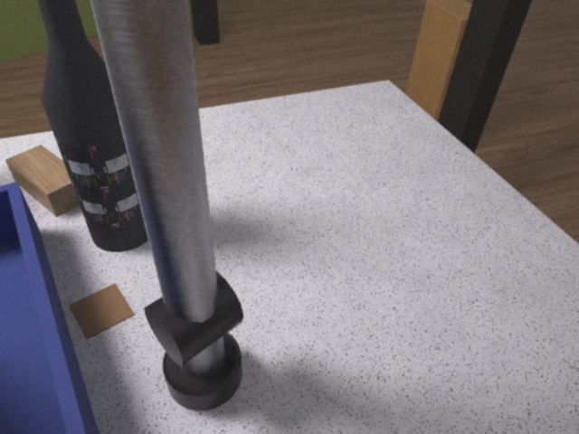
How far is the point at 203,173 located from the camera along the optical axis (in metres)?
0.262

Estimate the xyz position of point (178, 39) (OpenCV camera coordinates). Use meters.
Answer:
(-0.049, -0.079, 0.202)

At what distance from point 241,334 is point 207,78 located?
2491 mm

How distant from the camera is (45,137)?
71.1 centimetres

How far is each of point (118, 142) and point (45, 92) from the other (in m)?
0.076

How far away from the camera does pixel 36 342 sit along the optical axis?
44.7 cm

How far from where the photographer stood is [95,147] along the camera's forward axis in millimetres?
443

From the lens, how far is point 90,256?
1.755ft

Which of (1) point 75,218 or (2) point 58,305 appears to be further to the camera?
(1) point 75,218

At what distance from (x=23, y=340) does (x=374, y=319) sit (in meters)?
0.354

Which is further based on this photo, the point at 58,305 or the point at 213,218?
the point at 213,218

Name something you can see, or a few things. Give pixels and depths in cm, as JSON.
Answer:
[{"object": "tile", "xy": [100, 310], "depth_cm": 47.7}]

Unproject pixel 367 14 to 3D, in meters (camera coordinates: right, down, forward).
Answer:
(0.628, -1.629, 3.651)

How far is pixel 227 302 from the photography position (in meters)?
0.352

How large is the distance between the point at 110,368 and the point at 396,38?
3.341 meters

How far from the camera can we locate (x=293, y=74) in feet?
9.197

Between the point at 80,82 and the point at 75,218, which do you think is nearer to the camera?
the point at 80,82

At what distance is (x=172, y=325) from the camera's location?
32.9cm
